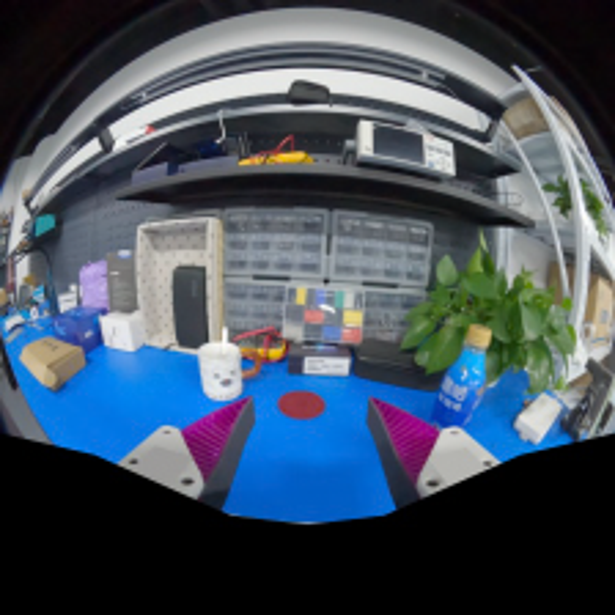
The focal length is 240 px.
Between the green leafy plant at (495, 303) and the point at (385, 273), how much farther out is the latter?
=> The gap is 10.5 inches.
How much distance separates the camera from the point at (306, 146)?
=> It's about 25.2 inches away.
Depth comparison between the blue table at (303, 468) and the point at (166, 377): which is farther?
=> It's the point at (166, 377).
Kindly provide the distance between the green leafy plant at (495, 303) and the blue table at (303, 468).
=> Roughly 16.6 inches in a straight line.
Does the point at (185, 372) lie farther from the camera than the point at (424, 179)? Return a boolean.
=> true
